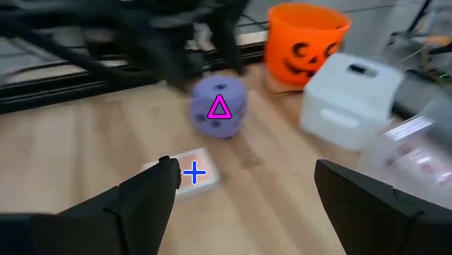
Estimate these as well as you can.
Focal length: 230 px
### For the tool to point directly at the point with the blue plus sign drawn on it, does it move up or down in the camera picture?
down

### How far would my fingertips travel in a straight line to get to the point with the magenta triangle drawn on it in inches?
10.0 inches

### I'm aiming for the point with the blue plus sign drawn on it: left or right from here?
left

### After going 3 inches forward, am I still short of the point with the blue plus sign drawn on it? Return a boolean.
true

